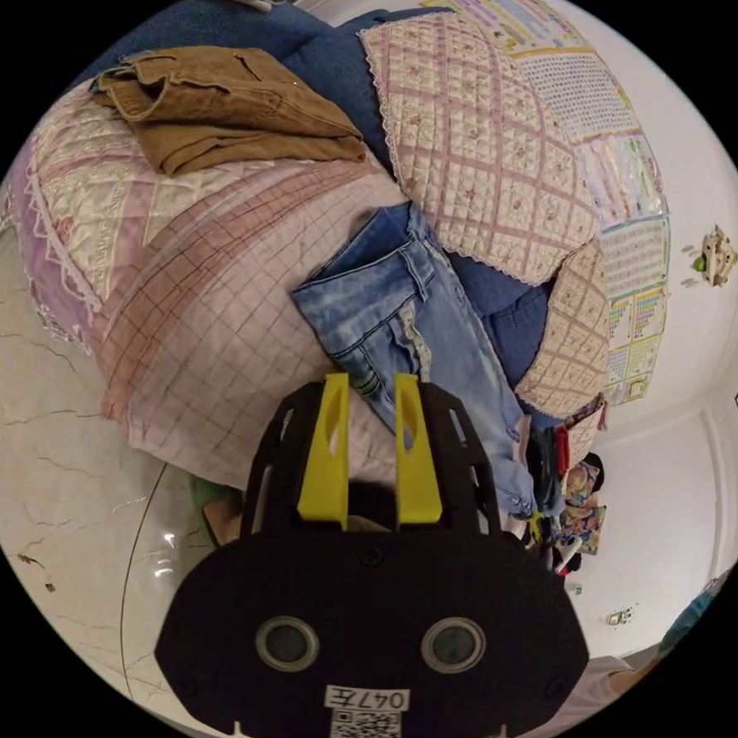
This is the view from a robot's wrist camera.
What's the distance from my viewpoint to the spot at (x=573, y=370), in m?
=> 1.228 meters
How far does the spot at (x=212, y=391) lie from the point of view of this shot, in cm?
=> 20.1 centimeters
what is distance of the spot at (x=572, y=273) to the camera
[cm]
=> 89.6 centimeters
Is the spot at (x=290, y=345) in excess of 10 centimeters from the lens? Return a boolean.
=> True
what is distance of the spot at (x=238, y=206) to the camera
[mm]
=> 230 millimeters
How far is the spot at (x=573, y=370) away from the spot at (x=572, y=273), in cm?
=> 68.6 centimeters
